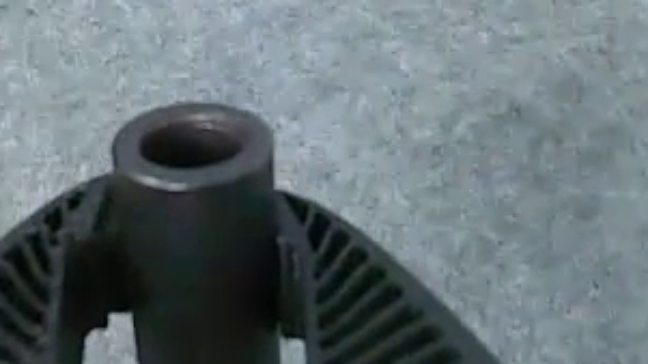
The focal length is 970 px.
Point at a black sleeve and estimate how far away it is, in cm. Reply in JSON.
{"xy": [196, 313], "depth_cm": 12.5}
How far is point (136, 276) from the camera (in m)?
0.125
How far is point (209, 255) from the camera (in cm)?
12.1
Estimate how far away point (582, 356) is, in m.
0.302
